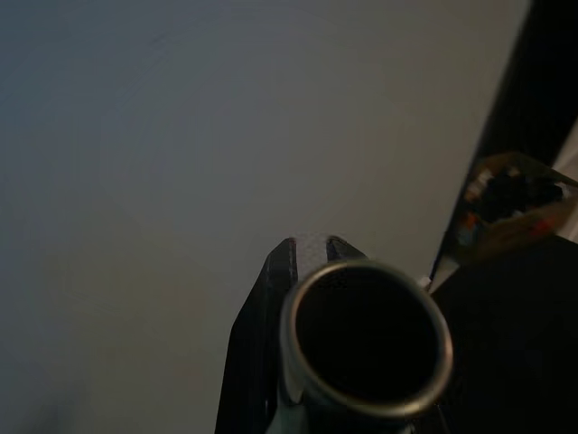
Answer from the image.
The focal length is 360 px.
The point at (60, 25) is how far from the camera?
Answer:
Around 18.0 cm
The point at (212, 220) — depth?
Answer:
Around 31.1 cm
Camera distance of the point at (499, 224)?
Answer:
Around 98.0 cm
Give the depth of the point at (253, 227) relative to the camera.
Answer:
Around 34.9 cm
